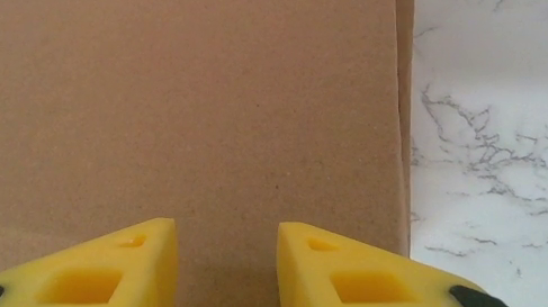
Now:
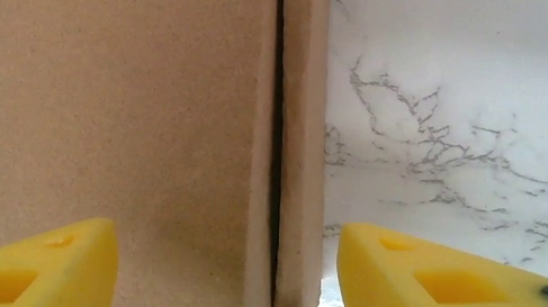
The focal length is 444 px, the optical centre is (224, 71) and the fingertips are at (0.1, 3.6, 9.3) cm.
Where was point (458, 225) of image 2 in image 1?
[509, 211]
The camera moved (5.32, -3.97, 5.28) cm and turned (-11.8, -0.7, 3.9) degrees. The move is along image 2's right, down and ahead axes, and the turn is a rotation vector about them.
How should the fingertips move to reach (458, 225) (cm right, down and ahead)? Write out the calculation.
Match in image 1: (509, 211)
Lens distortion: small
Without the rotation = (509, 211) rotated by (11.8, 0.7, -3.9) degrees = (511, 97)
Parallax in y = 97 - 225 = -128 px
Pixels from centre = 97 - 71 = 26 px
Depth = (focal length * move down - pixels from centre * move ahead) / parallax = (444 * (-3.97) - 26 * 5.28) / (-128) = (-1762.68 - 137.28) / (-128) = -1899.96 / (-128) = 14.8 cm
Right of the camera = (x - centre x) * depth / focal length = (458 - 224) * 14.8 / 444 = 7.8 cm
Down from the camera = (y - centre y) * depth / focal length = (225 - 71) * 14.8 / 444 = 5.1 cm
From the fingertips = (right, down, depth) - fingertips = (7.8, 5.1, 14.8) - (0.1, 3.6, 9.3) = (7.7, 1.5, 5.5) cm
Between the fingers? no
